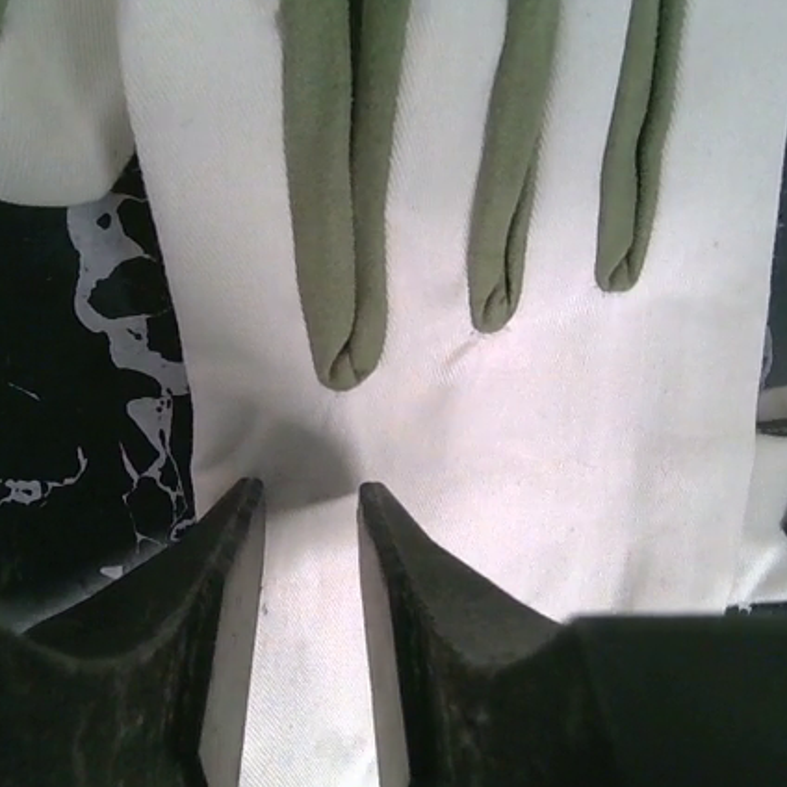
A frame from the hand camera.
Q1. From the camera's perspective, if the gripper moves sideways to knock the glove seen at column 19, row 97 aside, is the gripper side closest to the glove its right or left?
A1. left

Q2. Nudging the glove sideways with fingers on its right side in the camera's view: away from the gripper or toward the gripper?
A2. away from the gripper

